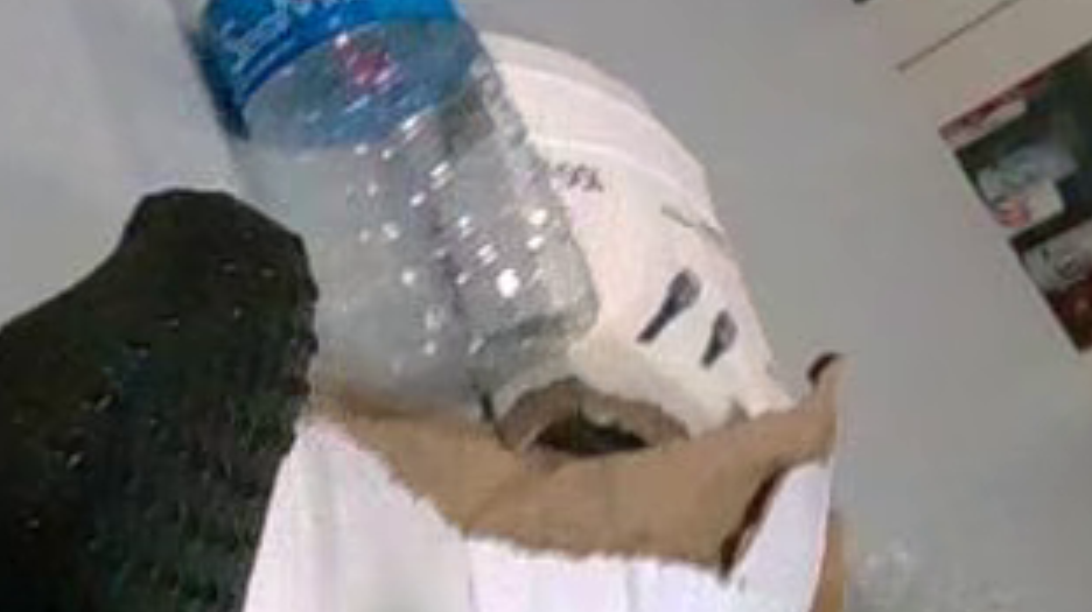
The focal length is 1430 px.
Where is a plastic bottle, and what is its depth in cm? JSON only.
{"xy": [351, 155], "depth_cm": 26.7}
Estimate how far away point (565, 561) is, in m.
0.25
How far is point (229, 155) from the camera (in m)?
0.27
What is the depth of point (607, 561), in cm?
25.6
